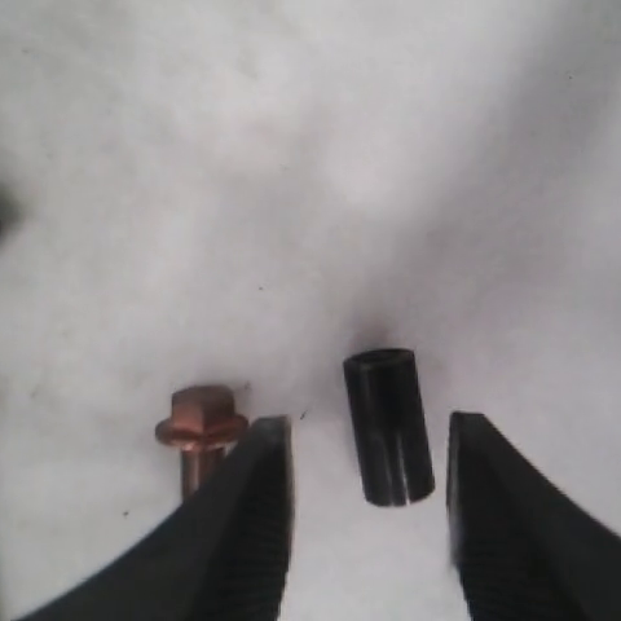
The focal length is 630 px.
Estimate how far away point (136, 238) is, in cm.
14.0
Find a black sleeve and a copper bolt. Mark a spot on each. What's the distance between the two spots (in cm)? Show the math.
Black sleeve: at (388, 431), depth ≈ 14.0 cm
Copper bolt: at (203, 428), depth ≈ 13.3 cm
Gap across the image ≈ 3.9 cm
Depth gap = 14.0 − 13.3 = 0.7 cm
Straight-line distance = √(gap across the image² + depth gap²) = √(3.9² + 0.7²) = 4.0 cm
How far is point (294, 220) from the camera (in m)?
0.147
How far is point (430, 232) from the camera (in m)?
0.154
